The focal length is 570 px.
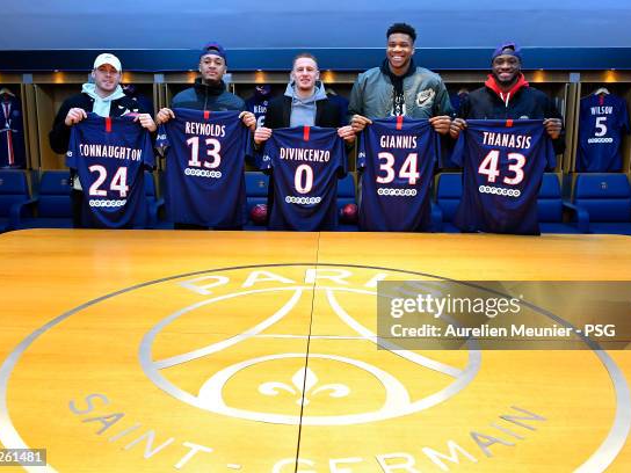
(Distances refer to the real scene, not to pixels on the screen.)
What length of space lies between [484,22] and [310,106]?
2.98 m

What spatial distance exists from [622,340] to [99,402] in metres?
1.26

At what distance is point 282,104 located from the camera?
3.59 metres

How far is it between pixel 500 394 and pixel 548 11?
17.7 ft

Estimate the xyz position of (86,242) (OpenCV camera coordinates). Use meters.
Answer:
(-1.07, 0.03, 2.66)

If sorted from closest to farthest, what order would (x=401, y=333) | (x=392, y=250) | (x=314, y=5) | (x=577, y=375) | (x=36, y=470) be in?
(x=36, y=470) < (x=577, y=375) < (x=401, y=333) < (x=392, y=250) < (x=314, y=5)

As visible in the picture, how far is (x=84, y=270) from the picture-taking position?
2119 mm

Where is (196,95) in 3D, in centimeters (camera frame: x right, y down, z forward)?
(-76, -90, 361)

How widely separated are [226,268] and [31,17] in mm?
4947

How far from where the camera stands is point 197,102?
3.59 m

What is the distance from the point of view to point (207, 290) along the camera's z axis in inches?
74.2

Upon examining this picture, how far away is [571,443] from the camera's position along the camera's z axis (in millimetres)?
981

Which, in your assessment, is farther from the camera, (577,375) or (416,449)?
(577,375)

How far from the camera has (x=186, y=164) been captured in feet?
11.4

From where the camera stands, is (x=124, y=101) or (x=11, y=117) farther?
(x=11, y=117)

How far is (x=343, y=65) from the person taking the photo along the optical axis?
550 centimetres

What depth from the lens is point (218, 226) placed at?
11.6ft

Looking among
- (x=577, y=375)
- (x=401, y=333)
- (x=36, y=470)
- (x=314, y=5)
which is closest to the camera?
(x=36, y=470)

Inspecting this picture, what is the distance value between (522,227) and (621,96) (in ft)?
11.2

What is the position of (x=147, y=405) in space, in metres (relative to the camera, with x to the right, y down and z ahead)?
(-0.33, 0.33, 1.11)

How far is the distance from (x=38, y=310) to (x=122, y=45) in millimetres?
4902

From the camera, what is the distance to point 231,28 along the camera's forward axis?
581 cm

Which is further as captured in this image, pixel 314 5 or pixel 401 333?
pixel 314 5
